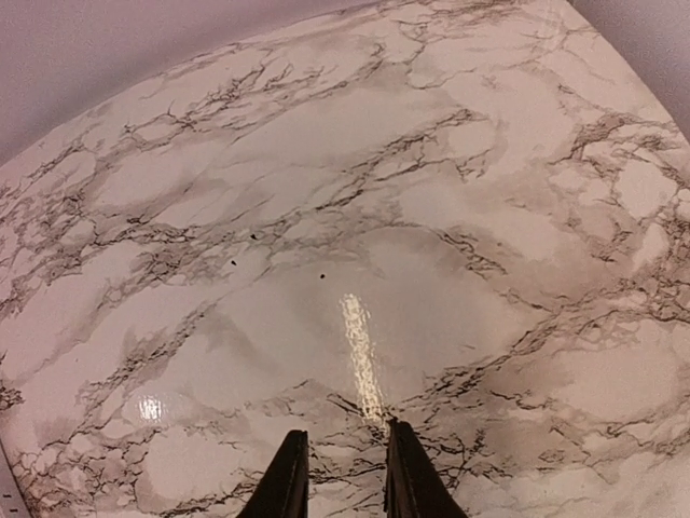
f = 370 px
(1) Between the spot at pixel 272,467 and the spot at pixel 471,407, what's closest to the camera?
Solution: the spot at pixel 272,467
(2) What distance is there between the spot at pixel 37,223 and the spot at pixel 272,467?
Solution: roughly 36.2 cm
(3) What is the depth value of the spot at pixel 206,64?
Solution: roughly 31.9 cm
(4) I need to know: is the spot at pixel 472,454 over 9 cm from the camera? Yes or no?
Solution: yes
(5) what is distance of the spot at pixel 37,223 to the camera
Solution: roughly 28.6 cm
(6) Where along the depth axis is the spot at pixel 606,239, counting from the camera?
Solution: roughly 17.7 cm
(7) Estimate the distance between the camera and the spot at pixel 119,285.
Solution: roughly 23.1 cm
(8) Estimate, in the real 3D scene, the distance from the spot at pixel 606,239 to the spot at pixel 206,64.
Solution: roughly 36.5 cm
